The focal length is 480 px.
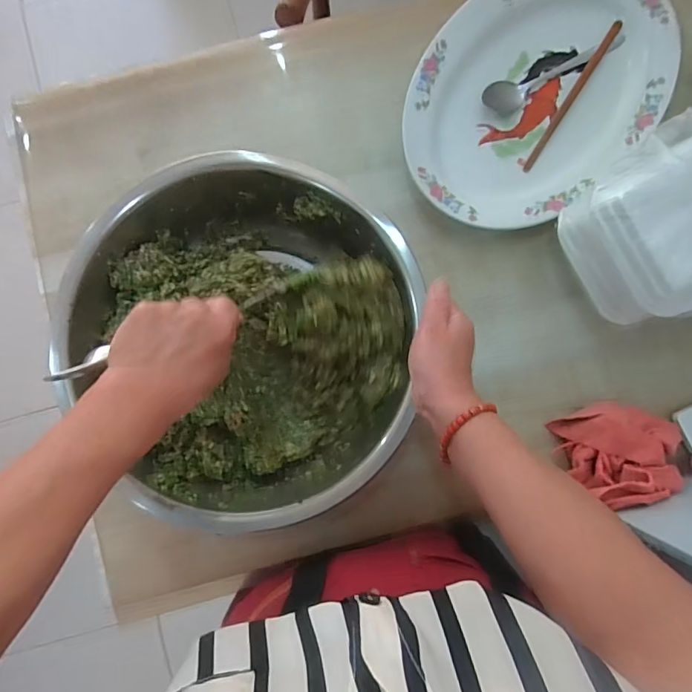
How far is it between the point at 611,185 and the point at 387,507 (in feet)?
1.285

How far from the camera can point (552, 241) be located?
0.513 m

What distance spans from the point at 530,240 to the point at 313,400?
0.295m

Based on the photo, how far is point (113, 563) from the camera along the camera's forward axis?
525 millimetres

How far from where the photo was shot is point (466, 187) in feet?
1.750

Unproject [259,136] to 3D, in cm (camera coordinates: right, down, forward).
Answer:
(-10.8, -26.1, 59.2)

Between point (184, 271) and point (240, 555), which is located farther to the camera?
point (240, 555)

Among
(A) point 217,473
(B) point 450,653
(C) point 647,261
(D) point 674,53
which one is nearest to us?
(B) point 450,653

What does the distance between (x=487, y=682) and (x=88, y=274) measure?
460 mm

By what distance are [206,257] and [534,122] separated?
405 mm

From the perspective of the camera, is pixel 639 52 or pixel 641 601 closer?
pixel 641 601

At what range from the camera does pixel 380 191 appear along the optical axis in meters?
0.555

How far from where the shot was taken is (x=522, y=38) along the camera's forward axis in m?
0.556

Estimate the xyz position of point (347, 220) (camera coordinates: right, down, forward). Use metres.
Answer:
(0.002, -0.125, 0.476)

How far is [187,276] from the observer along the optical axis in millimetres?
500

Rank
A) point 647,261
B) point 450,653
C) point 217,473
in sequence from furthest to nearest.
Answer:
point 217,473, point 647,261, point 450,653

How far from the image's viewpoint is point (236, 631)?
0.929 ft

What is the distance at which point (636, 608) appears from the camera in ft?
0.872

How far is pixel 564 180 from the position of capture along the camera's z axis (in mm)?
528

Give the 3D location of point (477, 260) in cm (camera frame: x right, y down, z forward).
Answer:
(15.3, -9.9, 55.1)

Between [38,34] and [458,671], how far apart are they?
6.494 ft

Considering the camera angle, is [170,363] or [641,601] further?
[170,363]

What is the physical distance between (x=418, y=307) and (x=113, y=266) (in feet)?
1.020
